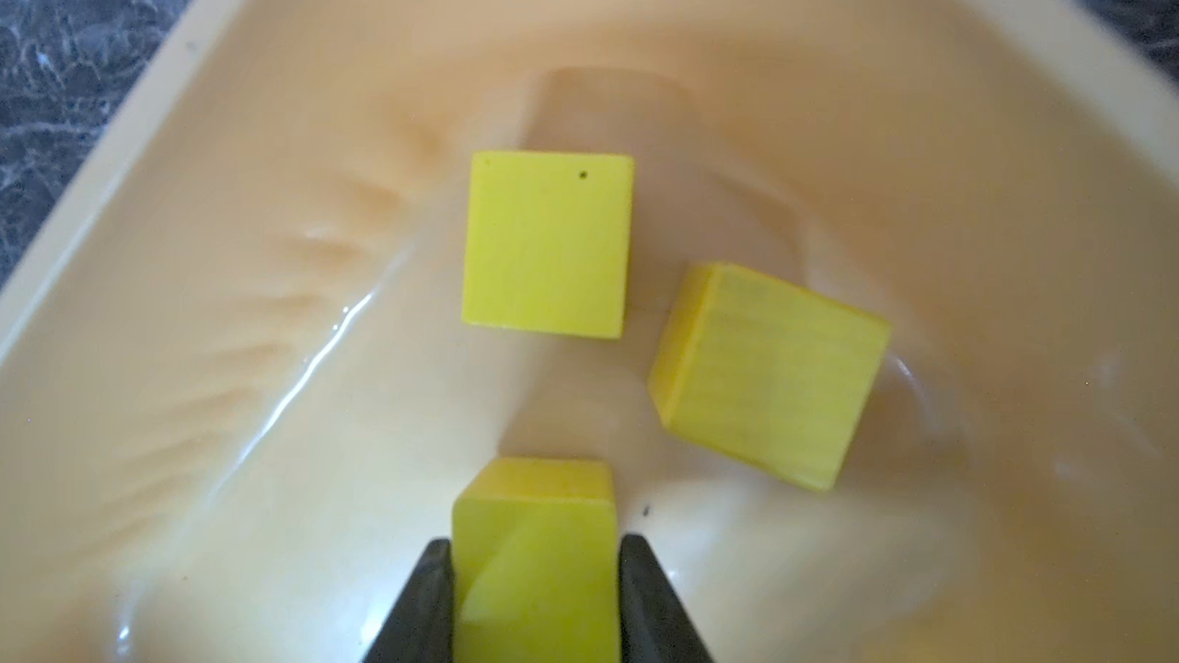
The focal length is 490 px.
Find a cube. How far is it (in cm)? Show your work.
Location: (767, 358)
Opposite edges: (731, 455), (795, 286)
Span in the image = √((795 - 731)² + (455 - 286)²) = 181 px
Physical span ≈ 2.9 cm
Depth = focal length × physical span / span in the image = 490 × 2.9 / 181 = 7.9 cm
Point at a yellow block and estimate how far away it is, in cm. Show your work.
Location: (536, 617)
Opposite edges: (456, 574), (616, 573)
Span in the image = √((616 - 456)² + (574 - 573)²) = 160 px
Physical span ≈ 2.8 cm
Depth = focal length × physical span / span in the image = 490 × 2.8 / 160 = 8.6 cm
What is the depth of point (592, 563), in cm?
8.4
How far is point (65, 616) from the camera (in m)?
0.127
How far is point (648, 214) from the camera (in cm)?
11.1
